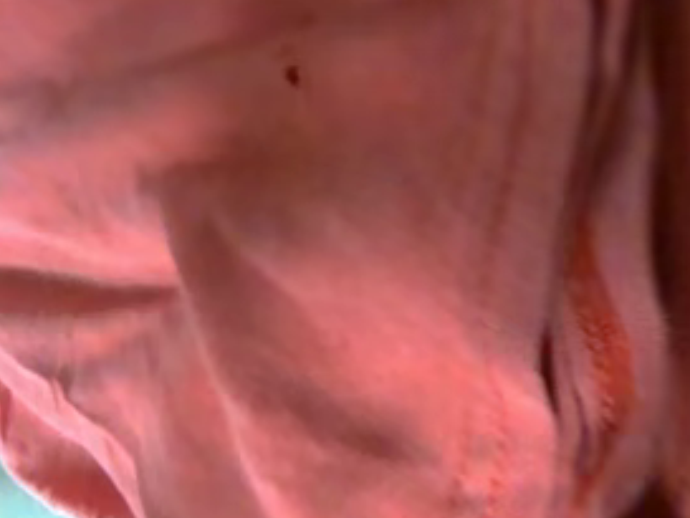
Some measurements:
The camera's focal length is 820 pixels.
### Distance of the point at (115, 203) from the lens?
193 millimeters

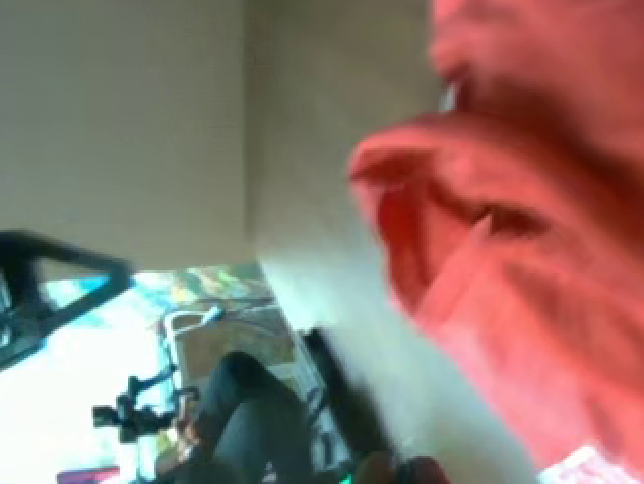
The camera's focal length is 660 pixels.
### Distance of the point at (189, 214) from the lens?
971 millimeters

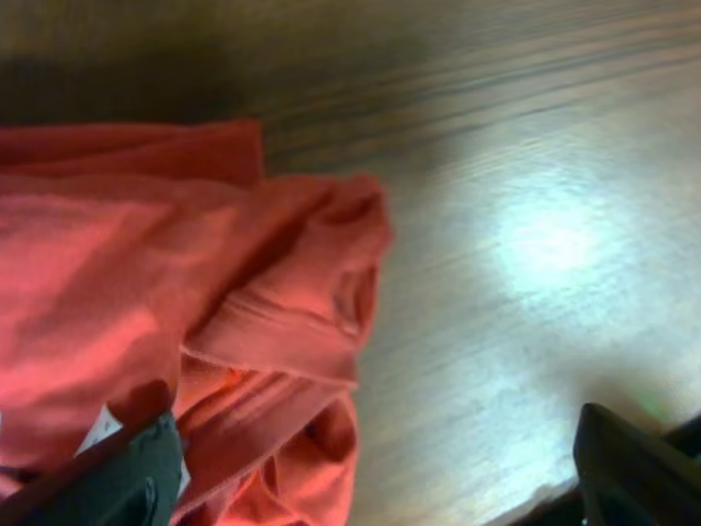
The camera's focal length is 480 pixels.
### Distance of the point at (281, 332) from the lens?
150 millimeters

